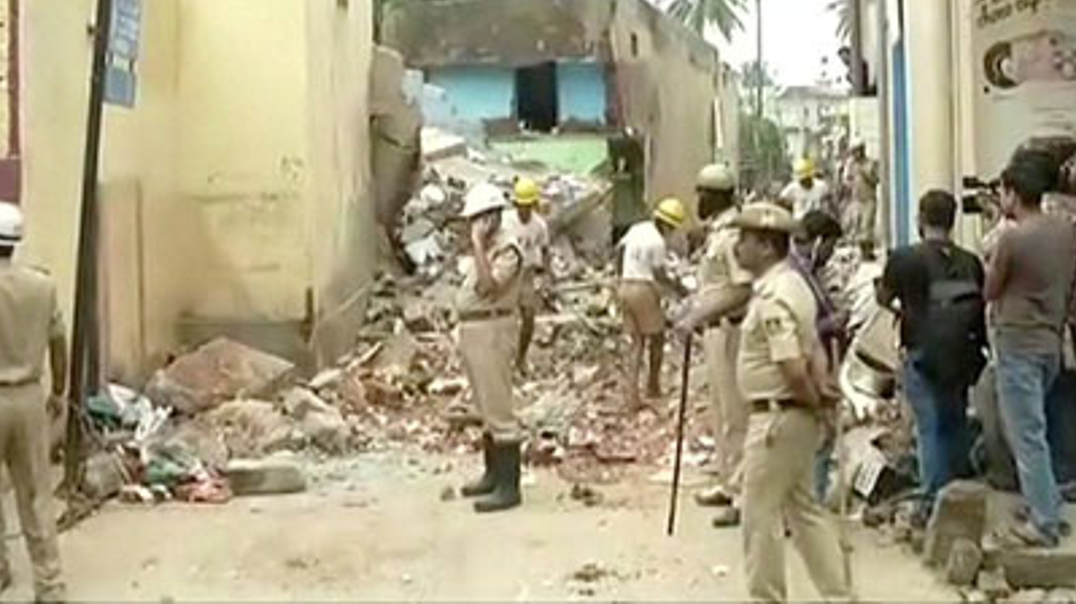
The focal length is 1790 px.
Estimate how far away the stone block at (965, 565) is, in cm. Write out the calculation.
Edges: (971, 539), (956, 586)
True span ~ 20.2 cm
Span in pixels = sqrt((971 - 956)**2 + (586 - 539)**2) = 49 px
Distance from the camera = focal length * true span / span in pixels = 1790 * 20.2 / 49 = 737.9 cm
